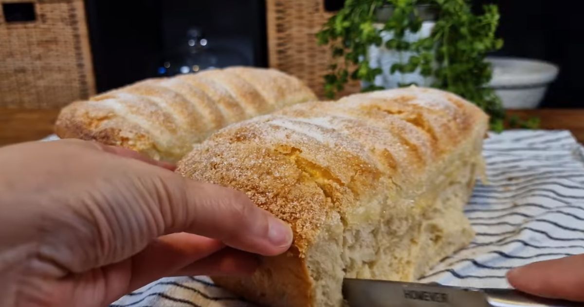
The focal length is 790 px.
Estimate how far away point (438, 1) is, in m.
1.25
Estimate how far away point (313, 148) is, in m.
0.88
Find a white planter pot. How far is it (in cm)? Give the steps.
Pixel: (397, 57)
Edge pixels: (366, 86), (429, 21)
Size in the image = √((429 − 366)² + (86 − 21)²) = 91 px
Physical size ≈ 15.4 cm
Distance = focal length × physical size ÷ size in the image = 790 × 15.4 ÷ 91 = 133.7 cm
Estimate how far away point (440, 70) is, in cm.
130.5
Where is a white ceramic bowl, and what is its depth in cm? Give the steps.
Pixel: (521, 81)
Edge pixels: (491, 80), (552, 81)
Size in the image = √((552 − 491)² + (81 − 80)²) = 61 px
Physical size ≈ 11.8 cm
Distance = focal length × physical size ÷ size in the image = 790 × 11.8 ÷ 61 = 152.8 cm
